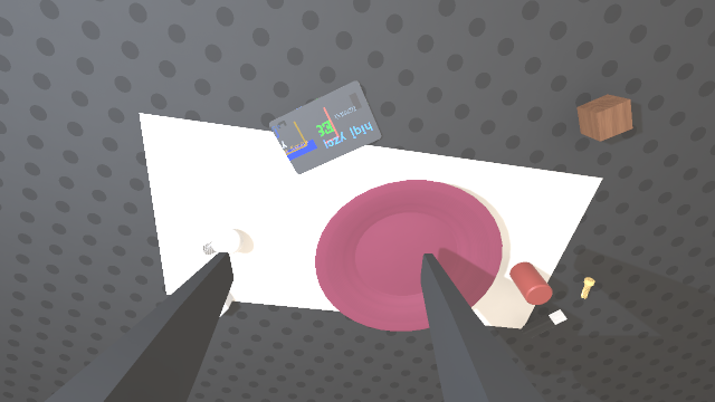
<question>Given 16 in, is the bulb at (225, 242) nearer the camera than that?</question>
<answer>yes</answer>
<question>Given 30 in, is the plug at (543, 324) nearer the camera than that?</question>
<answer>yes</answer>
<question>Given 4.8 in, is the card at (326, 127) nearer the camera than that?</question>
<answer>no</answer>
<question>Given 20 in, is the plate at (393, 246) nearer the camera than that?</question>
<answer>yes</answer>
